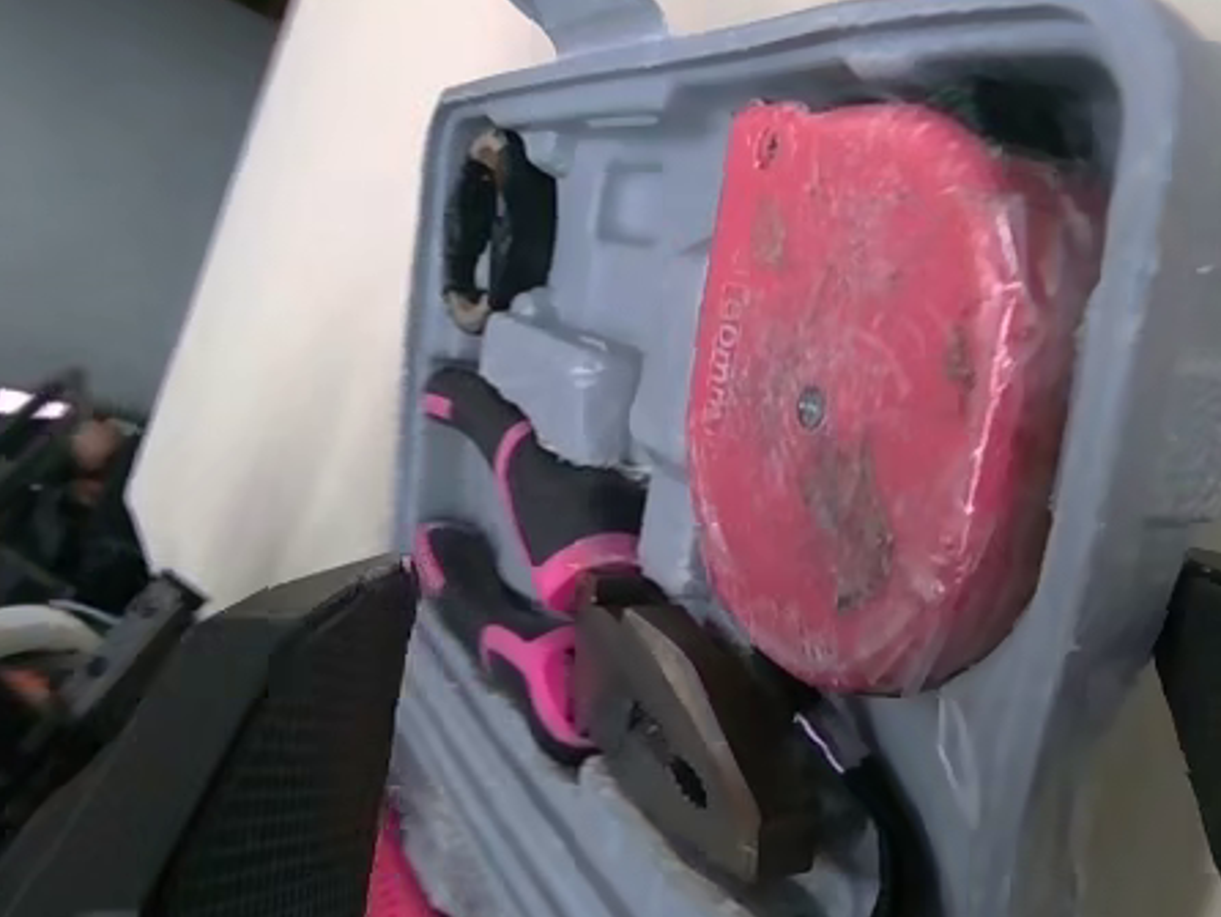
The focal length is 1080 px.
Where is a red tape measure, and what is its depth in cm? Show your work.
Pixel: (880, 370)
Opposite edges: (828, 691), (929, 111)
Size in pixels = √((929 − 828)² + (691 − 111)²) = 589 px
Real size ≈ 5.4 cm
Distance from the camera = focal length × real size / size in pixels = 1080 × 5.4 / 589 = 9.9 cm
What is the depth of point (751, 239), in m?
0.11
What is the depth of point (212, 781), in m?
0.06
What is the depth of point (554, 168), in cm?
19.0
